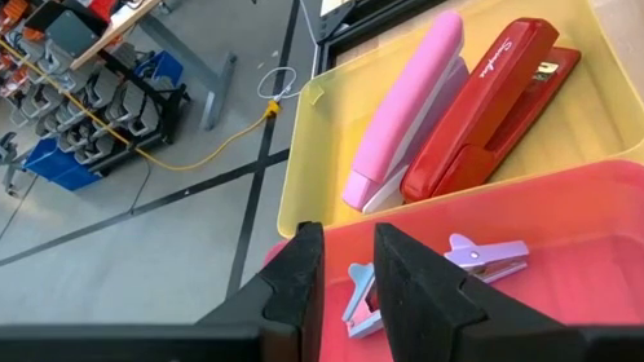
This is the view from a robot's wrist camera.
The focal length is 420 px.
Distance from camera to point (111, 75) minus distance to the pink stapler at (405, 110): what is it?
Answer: ~2.31 meters
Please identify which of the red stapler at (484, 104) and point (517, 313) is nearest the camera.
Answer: point (517, 313)
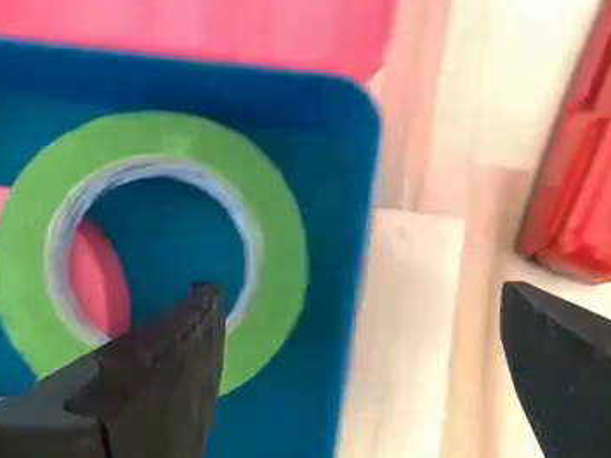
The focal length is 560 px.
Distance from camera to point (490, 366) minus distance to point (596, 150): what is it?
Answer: ~0.04 meters
